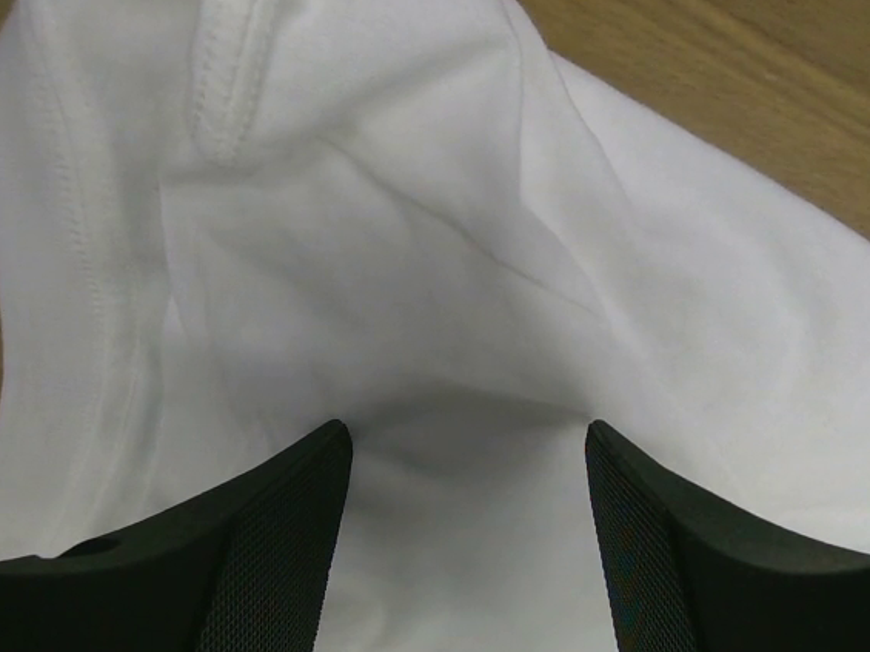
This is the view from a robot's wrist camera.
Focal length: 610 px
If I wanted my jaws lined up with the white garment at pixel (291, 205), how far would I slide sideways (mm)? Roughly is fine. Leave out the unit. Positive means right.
-38
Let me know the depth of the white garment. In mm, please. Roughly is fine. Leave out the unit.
137
